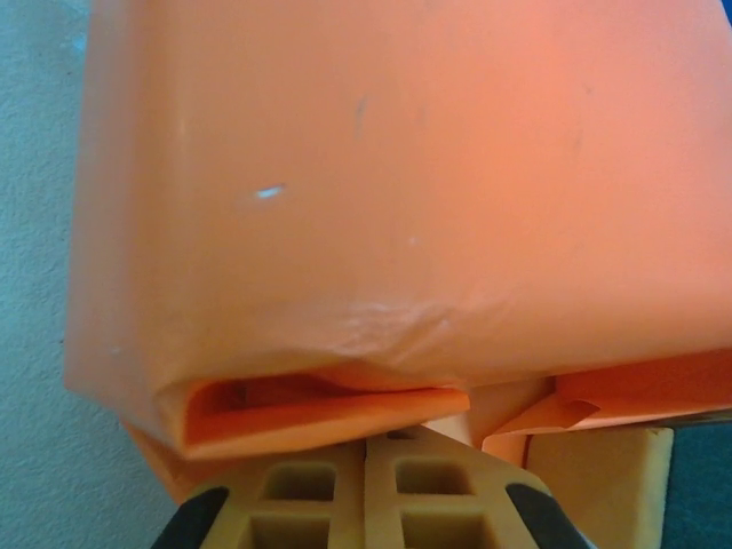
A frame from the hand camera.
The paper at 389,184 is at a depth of 6 cm.
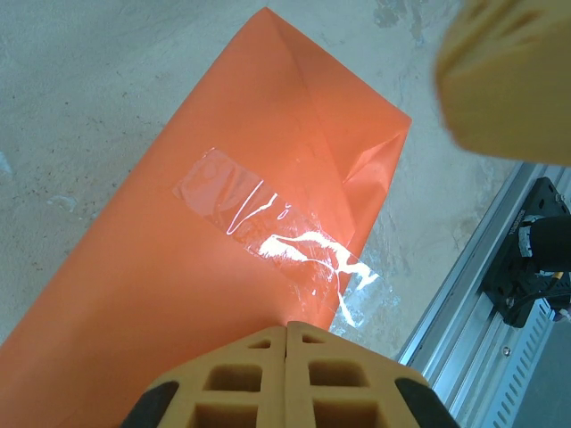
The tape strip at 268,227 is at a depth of 10 cm.
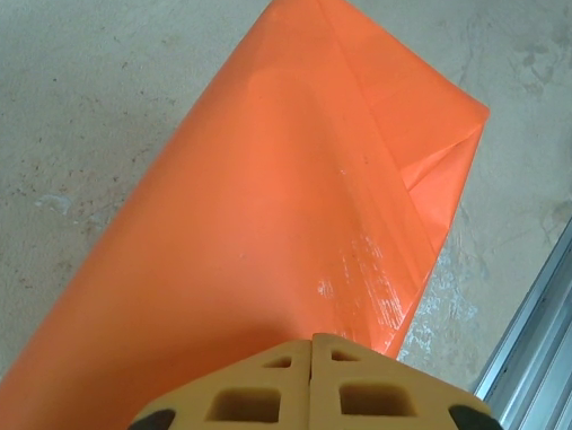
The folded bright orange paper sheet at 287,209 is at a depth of 10 cm.
